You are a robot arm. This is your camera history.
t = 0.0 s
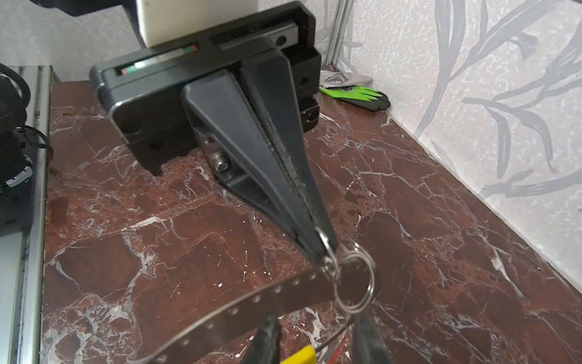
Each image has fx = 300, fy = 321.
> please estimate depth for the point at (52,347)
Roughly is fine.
338 mm
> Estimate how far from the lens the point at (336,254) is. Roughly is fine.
125 mm
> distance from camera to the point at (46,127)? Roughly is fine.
542 mm
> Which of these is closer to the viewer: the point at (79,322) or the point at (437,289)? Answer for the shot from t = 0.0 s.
the point at (79,322)
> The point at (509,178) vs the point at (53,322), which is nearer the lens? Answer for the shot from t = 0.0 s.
the point at (53,322)
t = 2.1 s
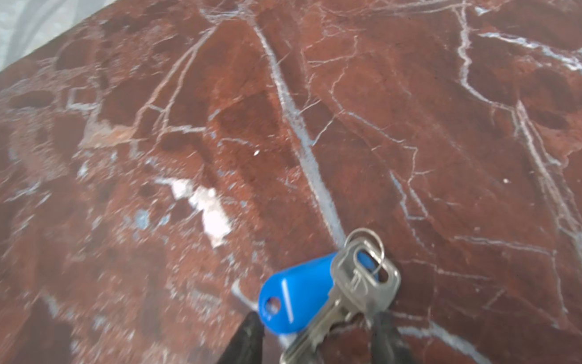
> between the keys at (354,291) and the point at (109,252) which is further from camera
the point at (109,252)
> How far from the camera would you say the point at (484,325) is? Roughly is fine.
106 mm
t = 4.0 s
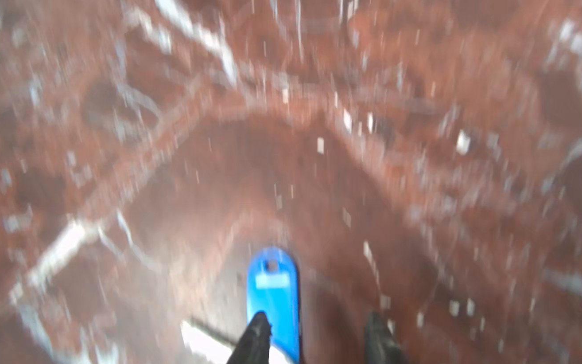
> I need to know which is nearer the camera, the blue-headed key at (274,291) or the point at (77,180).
the blue-headed key at (274,291)
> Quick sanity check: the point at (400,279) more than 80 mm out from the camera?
yes
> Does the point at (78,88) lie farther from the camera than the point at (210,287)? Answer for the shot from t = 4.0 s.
yes
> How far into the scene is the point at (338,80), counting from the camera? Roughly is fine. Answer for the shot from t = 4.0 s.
145 mm
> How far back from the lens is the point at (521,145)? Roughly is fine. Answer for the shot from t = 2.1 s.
127 mm
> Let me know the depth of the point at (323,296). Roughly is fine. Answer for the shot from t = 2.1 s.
119 mm
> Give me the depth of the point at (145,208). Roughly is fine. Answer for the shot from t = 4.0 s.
153 mm
